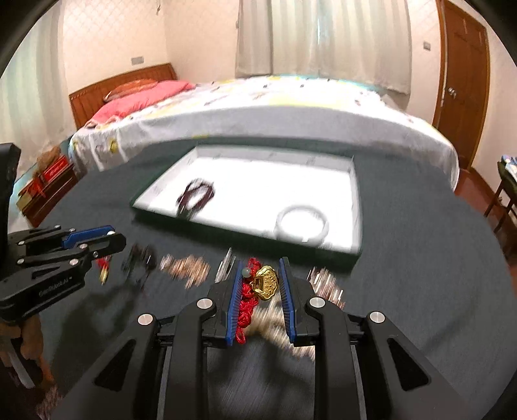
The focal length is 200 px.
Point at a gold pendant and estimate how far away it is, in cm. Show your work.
Pixel: (264, 285)
Edge pixels: (256, 273), (275, 292)
Size in pixels = √((275 - 256)² + (292 - 273)²) = 27 px
Actual size ≈ 1.7 cm
Depth = focal length · actual size / size in pixels = 200 · 1.7 / 27 = 12.6 cm
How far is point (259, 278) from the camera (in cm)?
11.9
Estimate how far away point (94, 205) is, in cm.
32.7
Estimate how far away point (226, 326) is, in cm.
6.8
